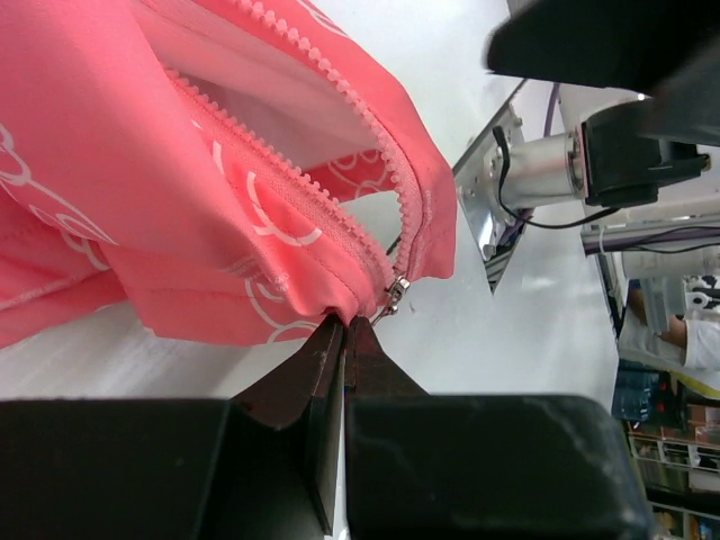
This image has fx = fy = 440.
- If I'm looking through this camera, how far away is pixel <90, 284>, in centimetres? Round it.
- ~16 cm
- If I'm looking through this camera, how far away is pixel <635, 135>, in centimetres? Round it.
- ~35 cm
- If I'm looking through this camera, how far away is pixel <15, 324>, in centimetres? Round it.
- ~14 cm
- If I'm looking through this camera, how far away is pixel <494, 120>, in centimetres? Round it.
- ~49 cm
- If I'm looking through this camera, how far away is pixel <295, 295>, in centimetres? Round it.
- ~14 cm
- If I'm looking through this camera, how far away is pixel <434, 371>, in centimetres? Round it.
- ~34 cm
